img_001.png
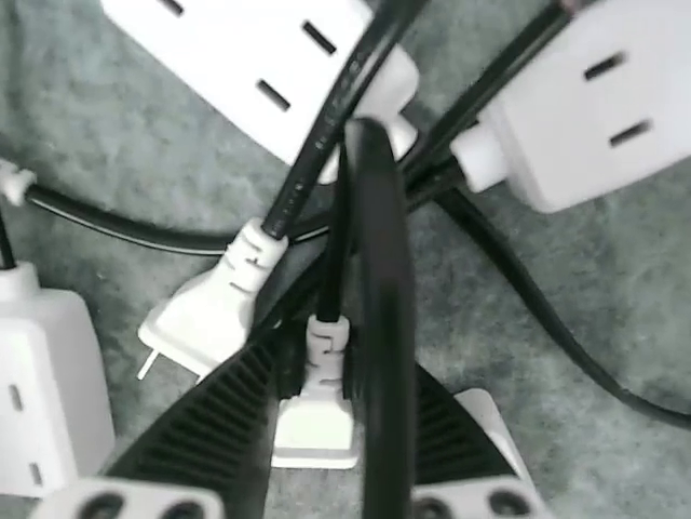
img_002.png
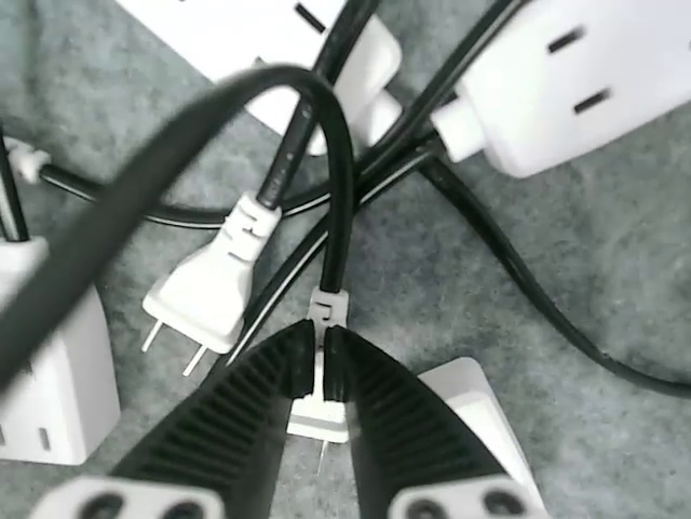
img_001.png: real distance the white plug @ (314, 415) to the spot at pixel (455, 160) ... 6.7 cm
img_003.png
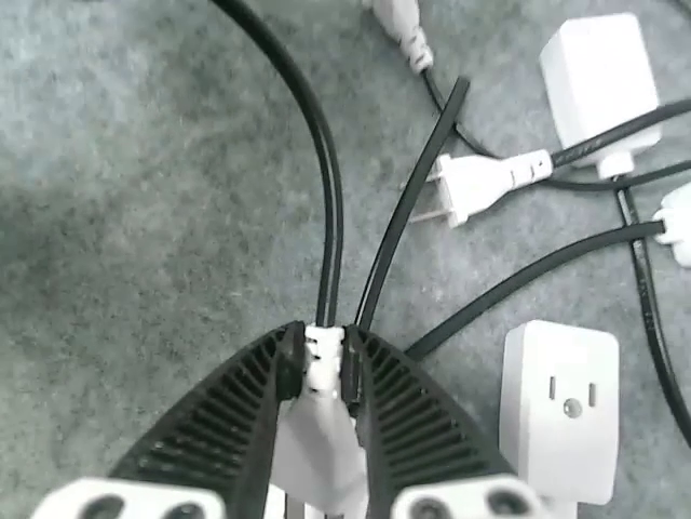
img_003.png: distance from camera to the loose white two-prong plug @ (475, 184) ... 16.7 cm
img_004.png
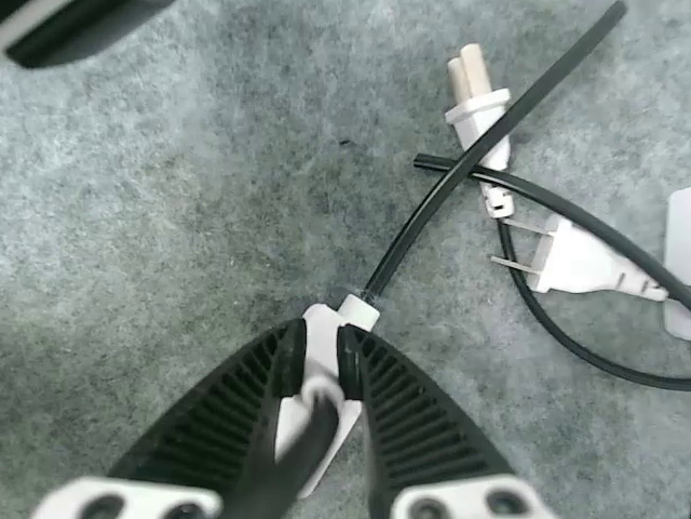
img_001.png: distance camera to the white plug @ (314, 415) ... 11.6 cm
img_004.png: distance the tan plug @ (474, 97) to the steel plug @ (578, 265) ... 6.1 cm
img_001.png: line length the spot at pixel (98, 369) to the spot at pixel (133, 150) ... 5.7 cm
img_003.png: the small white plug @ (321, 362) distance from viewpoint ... 12.7 cm
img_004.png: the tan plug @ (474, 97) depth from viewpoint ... 15.1 cm
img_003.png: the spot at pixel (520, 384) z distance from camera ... 14.6 cm
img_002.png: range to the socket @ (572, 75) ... 9.0 cm
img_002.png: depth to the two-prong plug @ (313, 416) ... 13.0 cm
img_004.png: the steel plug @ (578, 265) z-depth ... 15.1 cm
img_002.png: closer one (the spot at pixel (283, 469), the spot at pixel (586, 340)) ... The spot at pixel (586, 340)
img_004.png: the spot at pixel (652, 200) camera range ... 16.2 cm
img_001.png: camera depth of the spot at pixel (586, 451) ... 13.1 cm
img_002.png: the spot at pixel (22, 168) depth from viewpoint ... 11.3 cm
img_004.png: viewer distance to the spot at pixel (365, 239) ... 15.4 cm
